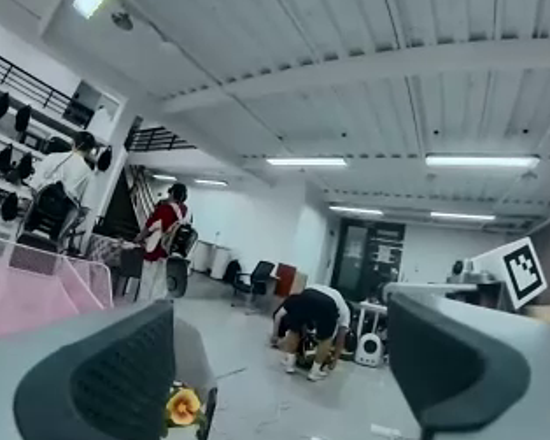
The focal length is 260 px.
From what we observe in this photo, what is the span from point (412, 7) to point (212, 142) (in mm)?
3948

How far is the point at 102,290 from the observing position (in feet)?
1.662

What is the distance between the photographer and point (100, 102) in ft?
24.633

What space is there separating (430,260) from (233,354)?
17.880 feet

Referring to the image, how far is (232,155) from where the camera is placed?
5.049 m

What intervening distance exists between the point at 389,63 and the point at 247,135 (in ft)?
9.231

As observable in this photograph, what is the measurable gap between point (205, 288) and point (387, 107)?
4735mm

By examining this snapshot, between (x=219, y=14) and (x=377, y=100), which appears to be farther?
(x=377, y=100)

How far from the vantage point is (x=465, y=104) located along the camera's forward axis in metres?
2.098

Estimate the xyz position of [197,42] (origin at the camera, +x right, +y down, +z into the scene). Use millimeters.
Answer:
(-790, -1715, 2194)

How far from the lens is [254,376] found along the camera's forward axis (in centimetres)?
251.6

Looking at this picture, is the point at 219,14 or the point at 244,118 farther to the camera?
the point at 244,118

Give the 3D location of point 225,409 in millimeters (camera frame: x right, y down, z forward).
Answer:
(-373, 1424, 1805)

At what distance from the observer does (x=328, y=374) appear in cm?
291.1

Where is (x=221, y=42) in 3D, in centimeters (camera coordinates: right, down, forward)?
(-52.5, -165.9, 213.9)

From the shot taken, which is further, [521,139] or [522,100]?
[521,139]

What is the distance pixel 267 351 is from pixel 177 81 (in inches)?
143.02

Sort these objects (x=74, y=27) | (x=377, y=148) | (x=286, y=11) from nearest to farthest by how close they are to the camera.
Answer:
(x=286, y=11) < (x=74, y=27) < (x=377, y=148)

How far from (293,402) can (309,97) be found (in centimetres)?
303.2

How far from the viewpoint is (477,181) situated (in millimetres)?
3698

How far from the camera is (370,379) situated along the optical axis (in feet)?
9.570

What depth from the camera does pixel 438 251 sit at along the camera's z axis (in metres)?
6.065

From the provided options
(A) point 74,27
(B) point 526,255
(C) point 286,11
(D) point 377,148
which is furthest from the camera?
(D) point 377,148
